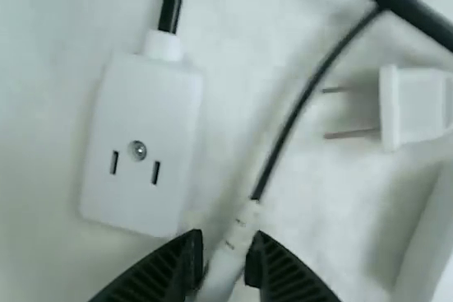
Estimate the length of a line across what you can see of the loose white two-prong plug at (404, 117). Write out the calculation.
Physical size ≈ 2.1 cm
Opposite edges: (402, 145), (408, 68)
Apparent size = sqrt((408 - 402)^2 + (145 - 68)^2) = 77 px
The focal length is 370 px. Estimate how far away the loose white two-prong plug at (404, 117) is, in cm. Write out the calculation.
Depth = focal length * physical size / apparent size = 370 * 2.1 / 77 = 10.1 cm
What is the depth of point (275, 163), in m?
0.115
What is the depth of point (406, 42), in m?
0.105
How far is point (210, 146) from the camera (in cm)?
12.0
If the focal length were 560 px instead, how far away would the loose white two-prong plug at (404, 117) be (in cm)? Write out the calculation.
Depth = focal length * physical size / apparent size = 560 * 2.1 / 77 = 15.3 cm
